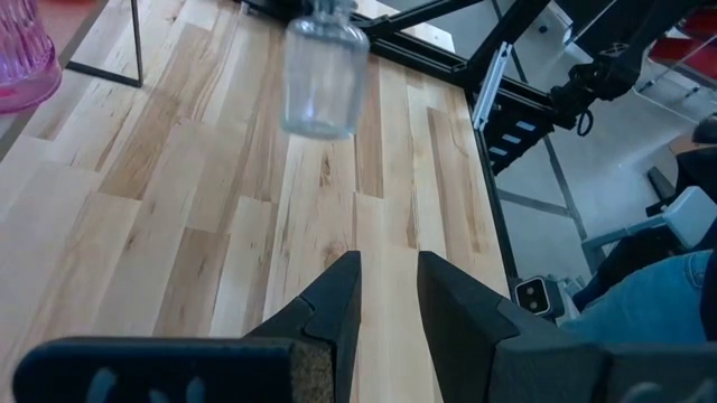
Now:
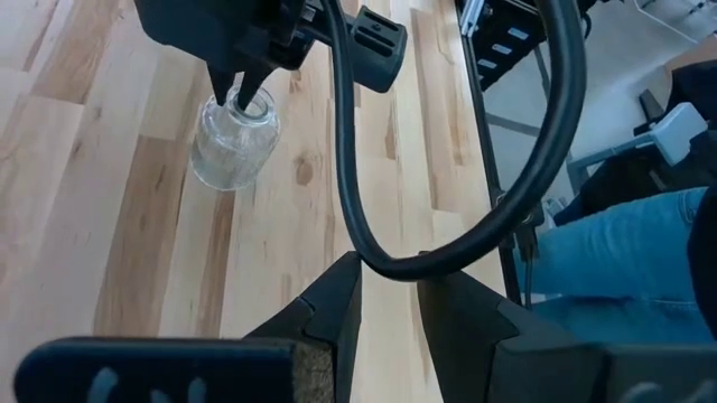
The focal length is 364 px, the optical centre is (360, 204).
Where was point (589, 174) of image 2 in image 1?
[605, 253]
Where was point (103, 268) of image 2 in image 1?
hidden
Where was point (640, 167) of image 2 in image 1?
[657, 247]
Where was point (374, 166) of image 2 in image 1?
[397, 255]
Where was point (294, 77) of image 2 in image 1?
[323, 172]
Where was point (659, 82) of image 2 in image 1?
[665, 159]
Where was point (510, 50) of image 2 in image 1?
[519, 140]
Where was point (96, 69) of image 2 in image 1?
[154, 169]
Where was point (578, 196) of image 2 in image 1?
[596, 276]
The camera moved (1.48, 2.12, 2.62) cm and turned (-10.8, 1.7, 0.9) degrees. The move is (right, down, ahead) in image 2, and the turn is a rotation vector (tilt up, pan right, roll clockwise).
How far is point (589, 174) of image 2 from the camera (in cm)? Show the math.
Same point in image 1: (605, 253)
Lens distortion: small
Corrected for the turn = (605, 253) rotated by (10.8, -1.7, -0.9) degrees = (588, 180)
Parallax in y = 180 - 174 = 6 px, too small to triangulate
Depth by eye ≈ 124.8 cm
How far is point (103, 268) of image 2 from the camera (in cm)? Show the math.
Same point in image 1: hidden, so can't triangulate
Depth by eye ≈ 27.6 cm
